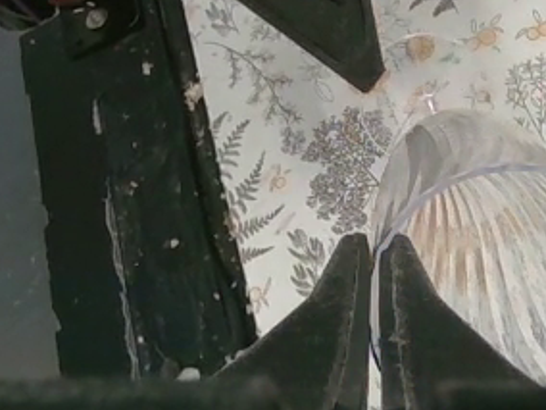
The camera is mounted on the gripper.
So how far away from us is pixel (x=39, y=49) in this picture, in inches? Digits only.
25.3
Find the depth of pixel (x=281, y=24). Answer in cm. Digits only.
29.1
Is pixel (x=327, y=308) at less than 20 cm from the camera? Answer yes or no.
yes
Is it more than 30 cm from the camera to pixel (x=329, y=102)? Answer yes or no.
yes
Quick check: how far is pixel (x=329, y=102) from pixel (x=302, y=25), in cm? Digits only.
20.7
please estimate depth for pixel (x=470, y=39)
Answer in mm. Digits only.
466
